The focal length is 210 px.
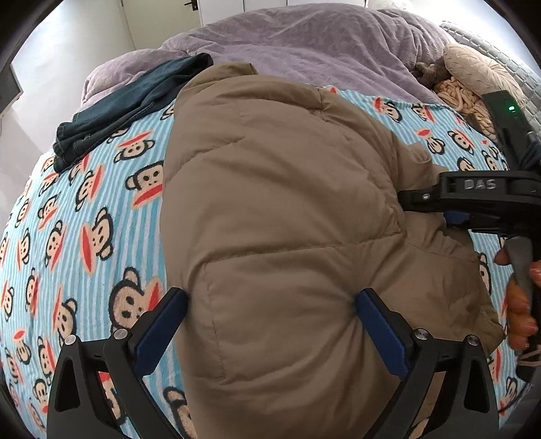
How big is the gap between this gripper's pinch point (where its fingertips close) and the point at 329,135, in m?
0.11

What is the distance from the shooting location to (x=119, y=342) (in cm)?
6.1

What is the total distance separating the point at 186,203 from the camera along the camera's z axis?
0.406ft

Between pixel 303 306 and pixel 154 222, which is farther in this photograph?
pixel 154 222

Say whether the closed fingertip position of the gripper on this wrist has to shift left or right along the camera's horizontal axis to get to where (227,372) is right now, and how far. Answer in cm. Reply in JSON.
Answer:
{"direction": "left", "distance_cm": 2.4}

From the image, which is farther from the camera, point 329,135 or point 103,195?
point 103,195

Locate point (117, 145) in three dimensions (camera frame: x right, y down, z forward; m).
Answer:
(-0.273, -0.150, 0.275)

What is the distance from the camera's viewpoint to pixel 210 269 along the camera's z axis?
0.348 ft

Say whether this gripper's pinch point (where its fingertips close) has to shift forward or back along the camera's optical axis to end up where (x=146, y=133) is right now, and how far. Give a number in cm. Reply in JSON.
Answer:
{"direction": "forward", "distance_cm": 15.6}

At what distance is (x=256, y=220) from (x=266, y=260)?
0.02 meters

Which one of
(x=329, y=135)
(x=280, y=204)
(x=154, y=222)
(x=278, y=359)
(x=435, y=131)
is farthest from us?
(x=435, y=131)

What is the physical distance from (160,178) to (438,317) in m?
0.32

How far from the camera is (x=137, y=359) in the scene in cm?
6.0

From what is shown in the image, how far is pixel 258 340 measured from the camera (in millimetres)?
96

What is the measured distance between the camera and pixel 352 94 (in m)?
0.35

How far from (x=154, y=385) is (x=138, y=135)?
37.1cm

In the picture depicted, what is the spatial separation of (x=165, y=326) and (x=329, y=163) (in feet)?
0.44

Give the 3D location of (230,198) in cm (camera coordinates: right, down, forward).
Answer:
(-2.3, -1.8, 11.6)

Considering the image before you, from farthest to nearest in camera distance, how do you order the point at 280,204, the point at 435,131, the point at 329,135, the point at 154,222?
the point at 435,131 → the point at 154,222 → the point at 329,135 → the point at 280,204

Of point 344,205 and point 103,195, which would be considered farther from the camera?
point 103,195

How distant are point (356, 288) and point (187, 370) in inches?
4.71

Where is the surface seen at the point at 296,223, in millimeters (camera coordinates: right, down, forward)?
(14, -3, 114)

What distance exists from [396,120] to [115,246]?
511 mm

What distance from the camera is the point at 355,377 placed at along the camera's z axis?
9.5cm

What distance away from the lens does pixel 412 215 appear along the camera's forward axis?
13.6 cm

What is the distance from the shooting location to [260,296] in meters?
0.10

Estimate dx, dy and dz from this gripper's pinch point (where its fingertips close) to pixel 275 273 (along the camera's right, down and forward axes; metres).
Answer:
(0.002, -0.012, -0.026)
